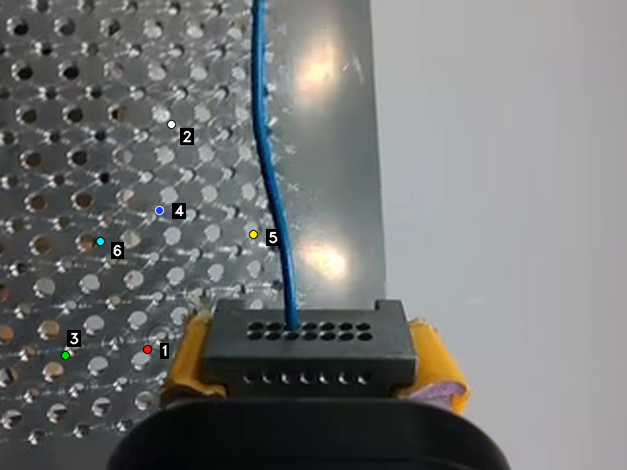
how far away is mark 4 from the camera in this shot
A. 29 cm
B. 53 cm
A

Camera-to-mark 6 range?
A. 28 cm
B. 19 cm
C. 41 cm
A

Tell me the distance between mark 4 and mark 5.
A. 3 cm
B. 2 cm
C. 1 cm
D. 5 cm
D

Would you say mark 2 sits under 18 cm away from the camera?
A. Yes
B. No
B

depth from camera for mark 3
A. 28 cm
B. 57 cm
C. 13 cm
A

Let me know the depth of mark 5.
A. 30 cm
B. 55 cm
A

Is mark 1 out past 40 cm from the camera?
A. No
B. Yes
A

